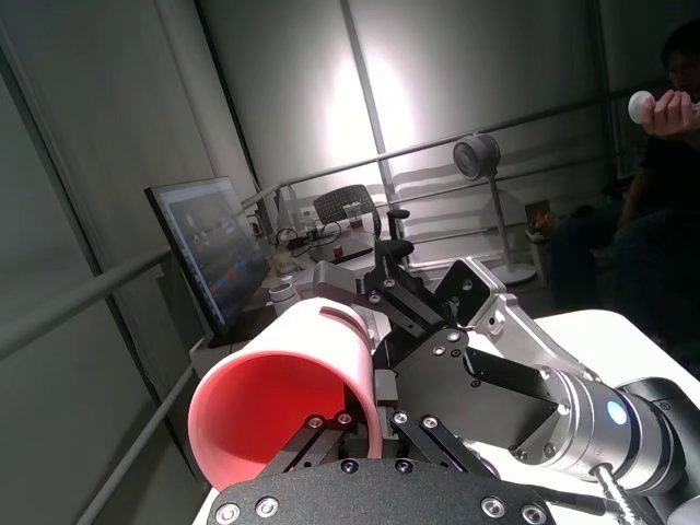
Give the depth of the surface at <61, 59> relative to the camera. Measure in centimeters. The estimated depth of the surface at <61, 59> from the camera is 131.7 centimeters.
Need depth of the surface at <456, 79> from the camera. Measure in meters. The z-distance from the camera to the surface at <456, 79> is 2.870 meters.
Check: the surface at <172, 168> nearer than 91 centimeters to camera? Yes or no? No.
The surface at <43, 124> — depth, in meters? The surface at <43, 124> lies at roughly 1.164 meters from the camera.
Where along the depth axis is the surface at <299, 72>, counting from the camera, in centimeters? The depth of the surface at <299, 72> is 297.9 centimeters.
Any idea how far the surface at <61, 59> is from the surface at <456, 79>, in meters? The surface at <61, 59> and the surface at <456, 79> are 2.326 meters apart.
